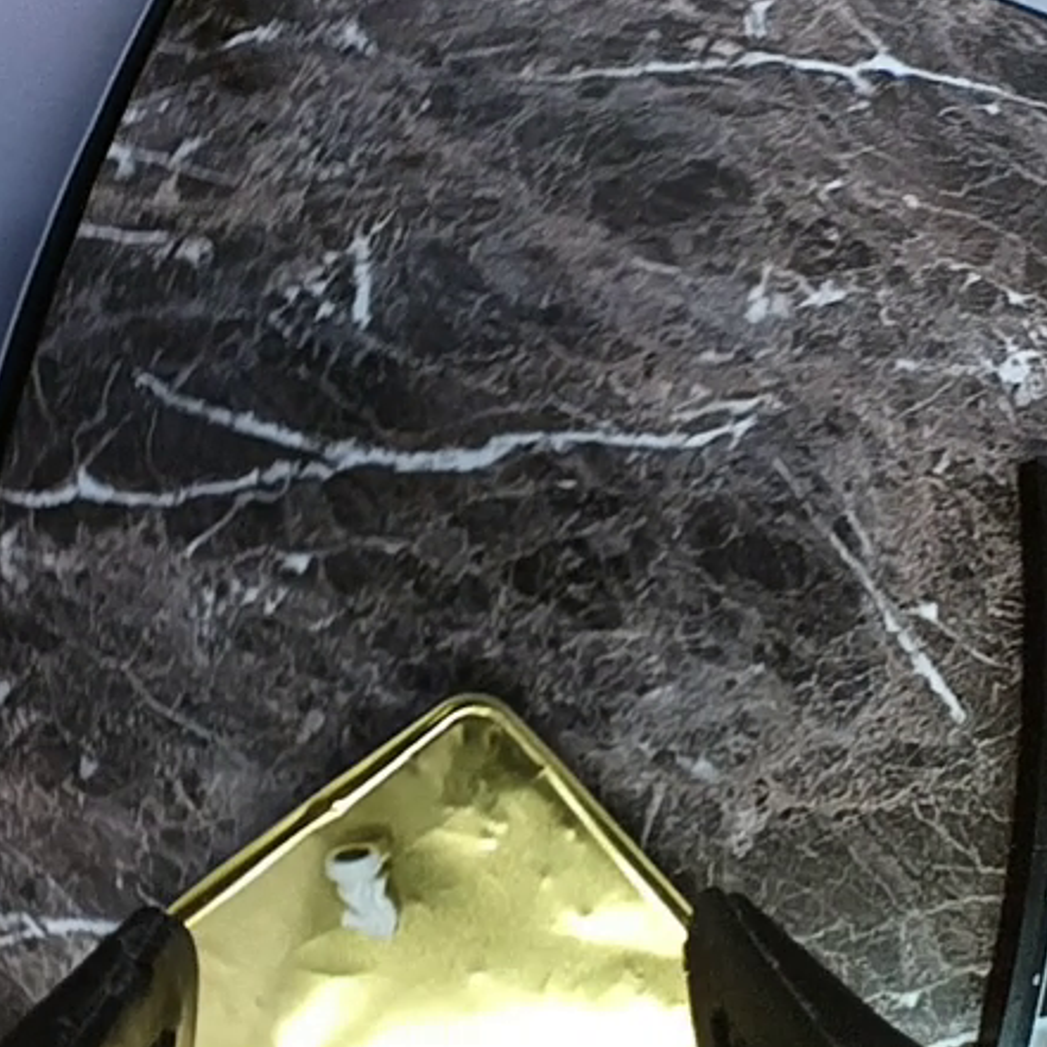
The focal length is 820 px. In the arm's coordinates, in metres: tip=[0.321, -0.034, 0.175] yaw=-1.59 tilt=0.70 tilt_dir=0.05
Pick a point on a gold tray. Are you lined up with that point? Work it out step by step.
Gold tray: at (492, 988)
Where the gripper would land if lowered vertically: (471, 828)
Error right in the picture ~ 0.006 m
Error up in the picture ~ -0.055 m
Picture right, in the arm's axes = (cos(yaw), sin(yaw)) = (cos(-1.59), sin(-1.59)) = (-0.019, -1.000)
Picture up, in the arm's axes = (-sin(yaw), cos(yaw)) = (1.000, -0.019)
Move = error right * picture right + error up * picture up = 0.006 * (-0.019, -1.000) + (-0.055) * (1.000, -0.019) = (-0.055, -0.005) m
Target = tip + move = (0.321, -0.034) + (-0.055, -0.005) = (0.266, -0.039) m
Distance to move = sqrt((-0.055)**2 + (-0.005)**2) = 0.055 m
Lined up (within 0.02 m)? 0.055 >= 0.02, so no
